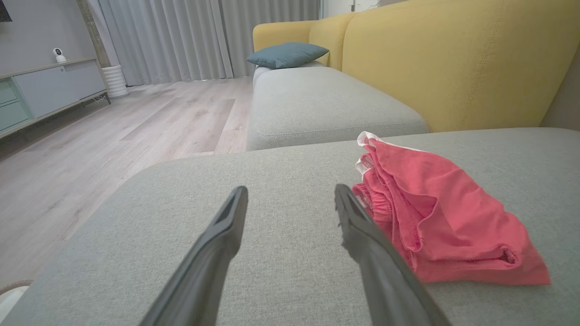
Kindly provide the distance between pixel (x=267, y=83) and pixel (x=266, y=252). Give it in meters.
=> 1.039 m.
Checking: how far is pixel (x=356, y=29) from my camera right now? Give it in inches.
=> 48.6 in.
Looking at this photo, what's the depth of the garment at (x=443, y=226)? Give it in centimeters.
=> 19.3 cm.
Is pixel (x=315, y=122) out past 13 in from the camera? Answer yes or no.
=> Yes.
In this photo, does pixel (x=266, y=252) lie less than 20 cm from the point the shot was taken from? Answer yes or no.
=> No.
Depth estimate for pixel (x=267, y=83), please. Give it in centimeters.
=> 112.0 cm.
